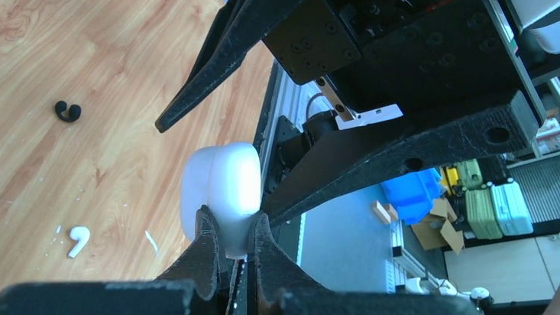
Taking its longest dimension, the white case measures about 0.52 m.
The white case appears at a camera distance of 3.30 m.
